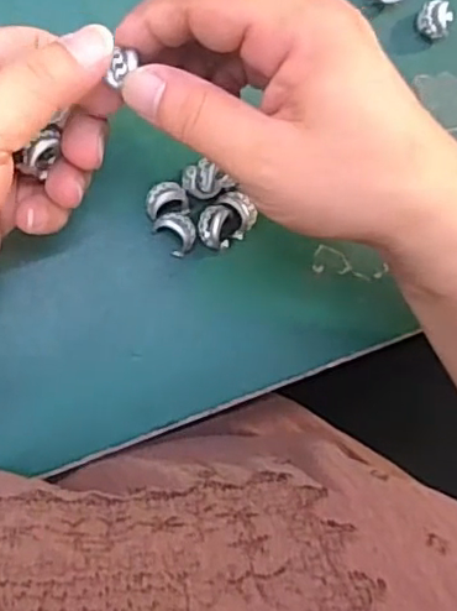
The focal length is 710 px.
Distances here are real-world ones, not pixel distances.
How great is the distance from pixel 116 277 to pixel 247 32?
0.397 ft

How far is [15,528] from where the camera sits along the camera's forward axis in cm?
20.4

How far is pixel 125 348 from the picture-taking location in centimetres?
29.3

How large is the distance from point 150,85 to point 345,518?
14.0 cm

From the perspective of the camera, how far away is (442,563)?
20.1 cm

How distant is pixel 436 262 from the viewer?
229 mm

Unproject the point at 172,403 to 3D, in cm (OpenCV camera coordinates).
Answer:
(-2.4, 3.9, 29.6)

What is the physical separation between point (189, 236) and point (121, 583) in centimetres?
14.4

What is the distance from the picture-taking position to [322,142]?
21.0 centimetres

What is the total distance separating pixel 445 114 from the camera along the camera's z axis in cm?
33.0

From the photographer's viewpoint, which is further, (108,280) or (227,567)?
(108,280)

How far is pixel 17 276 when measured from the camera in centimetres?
28.5

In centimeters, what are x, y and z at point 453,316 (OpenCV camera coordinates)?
(7.4, 0.2, 25.0)

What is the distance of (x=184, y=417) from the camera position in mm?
298

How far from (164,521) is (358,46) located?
14.8cm

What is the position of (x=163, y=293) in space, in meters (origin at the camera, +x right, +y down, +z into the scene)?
(-0.028, -0.006, 0.297)

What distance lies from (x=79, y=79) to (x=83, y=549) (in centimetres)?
13.4

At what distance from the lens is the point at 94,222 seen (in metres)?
0.293

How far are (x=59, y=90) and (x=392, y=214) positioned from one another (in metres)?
0.105
